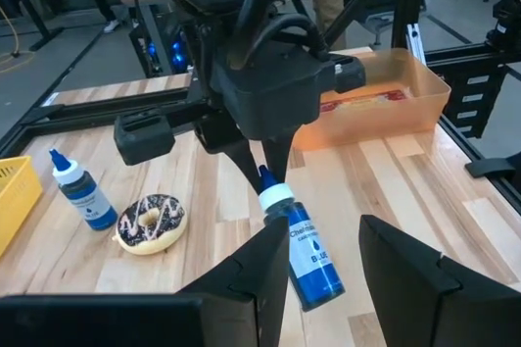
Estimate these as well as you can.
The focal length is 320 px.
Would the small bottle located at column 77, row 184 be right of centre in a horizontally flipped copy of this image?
yes

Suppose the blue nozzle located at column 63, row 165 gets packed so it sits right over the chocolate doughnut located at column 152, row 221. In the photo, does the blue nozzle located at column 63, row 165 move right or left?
right

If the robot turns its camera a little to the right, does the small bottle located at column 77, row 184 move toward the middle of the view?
no

